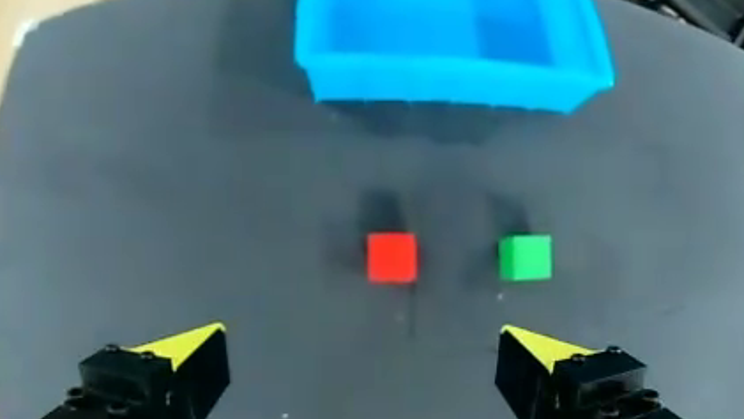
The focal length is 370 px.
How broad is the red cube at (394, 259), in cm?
3.3 centimeters.
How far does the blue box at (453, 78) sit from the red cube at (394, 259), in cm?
12.8 centimeters.
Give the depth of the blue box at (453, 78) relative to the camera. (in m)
0.243 meters.
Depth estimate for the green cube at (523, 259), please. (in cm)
24.0 centimeters.
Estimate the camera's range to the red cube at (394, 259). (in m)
0.239 meters.
